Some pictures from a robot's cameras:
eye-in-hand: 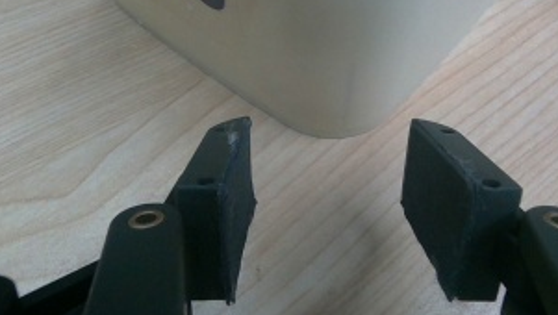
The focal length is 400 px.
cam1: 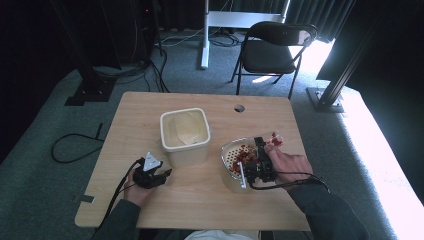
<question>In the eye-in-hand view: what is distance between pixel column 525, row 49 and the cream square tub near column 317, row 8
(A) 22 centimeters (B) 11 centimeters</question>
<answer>(B) 11 centimeters</answer>
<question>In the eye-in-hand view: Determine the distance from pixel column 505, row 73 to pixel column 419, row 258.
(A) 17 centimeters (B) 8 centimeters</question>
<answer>(B) 8 centimeters</answer>
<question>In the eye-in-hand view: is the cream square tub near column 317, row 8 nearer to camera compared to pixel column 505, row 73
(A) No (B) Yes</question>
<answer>(B) Yes</answer>
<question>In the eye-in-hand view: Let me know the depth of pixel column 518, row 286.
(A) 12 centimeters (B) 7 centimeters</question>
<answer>(B) 7 centimeters</answer>
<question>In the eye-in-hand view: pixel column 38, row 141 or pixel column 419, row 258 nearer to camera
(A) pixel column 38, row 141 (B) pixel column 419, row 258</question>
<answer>(B) pixel column 419, row 258</answer>
